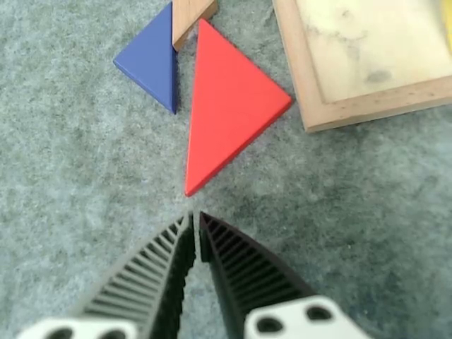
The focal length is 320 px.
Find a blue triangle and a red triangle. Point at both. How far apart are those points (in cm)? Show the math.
Blue triangle: at (148, 61), depth ≈ 16.9 cm
Red triangle: at (237, 102), depth ≈ 15.4 cm
Offset in the image plane ≈ 5.2 cm
Depth offset = 16.9 - 15.4 = 1.5 cm
Total distance = √(offset in the image plane² + depth offset²) = √(5.2² + 1.5²) = 5.4 cm
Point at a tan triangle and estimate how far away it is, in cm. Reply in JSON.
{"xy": [187, 10], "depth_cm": 17.3}
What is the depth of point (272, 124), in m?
0.158
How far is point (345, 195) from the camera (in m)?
0.145
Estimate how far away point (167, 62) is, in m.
0.167
